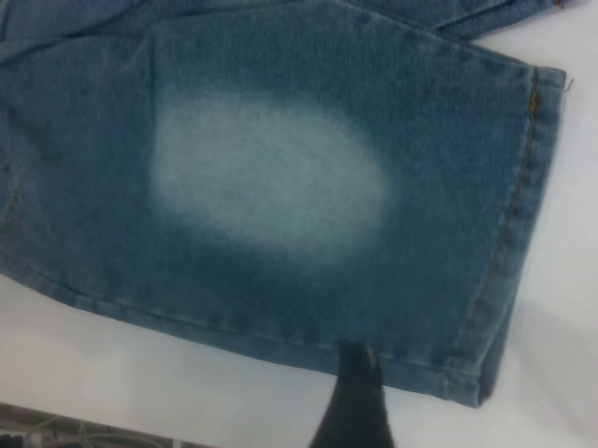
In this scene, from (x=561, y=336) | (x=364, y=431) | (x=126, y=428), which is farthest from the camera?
(x=126, y=428)

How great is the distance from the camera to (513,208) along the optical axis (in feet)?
1.006

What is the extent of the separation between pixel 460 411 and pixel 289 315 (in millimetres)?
112

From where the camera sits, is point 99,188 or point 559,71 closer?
point 559,71

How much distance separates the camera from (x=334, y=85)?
0.345m

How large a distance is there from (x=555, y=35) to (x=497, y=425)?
0.210 metres

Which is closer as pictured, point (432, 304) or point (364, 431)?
point (364, 431)

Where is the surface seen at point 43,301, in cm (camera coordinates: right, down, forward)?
(-19.3, 5.7, 44.3)

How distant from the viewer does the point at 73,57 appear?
0.427m

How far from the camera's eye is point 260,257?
363mm

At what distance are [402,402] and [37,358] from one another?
28.4cm

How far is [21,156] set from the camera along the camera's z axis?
44.6 cm

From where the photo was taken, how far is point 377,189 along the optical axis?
0.334 metres

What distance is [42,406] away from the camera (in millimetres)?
442

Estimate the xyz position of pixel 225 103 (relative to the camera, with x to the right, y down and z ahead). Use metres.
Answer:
(-0.045, -0.082, 0.375)

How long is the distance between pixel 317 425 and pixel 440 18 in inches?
9.90

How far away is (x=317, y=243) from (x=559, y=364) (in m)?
0.147

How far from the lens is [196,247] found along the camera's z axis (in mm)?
383

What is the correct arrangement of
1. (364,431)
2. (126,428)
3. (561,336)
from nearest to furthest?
(364,431), (561,336), (126,428)

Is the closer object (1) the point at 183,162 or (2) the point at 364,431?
(2) the point at 364,431

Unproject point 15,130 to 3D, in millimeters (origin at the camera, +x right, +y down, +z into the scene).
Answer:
(-217, -76, 449)

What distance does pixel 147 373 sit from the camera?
1.322 feet

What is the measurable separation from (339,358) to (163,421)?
0.142 m
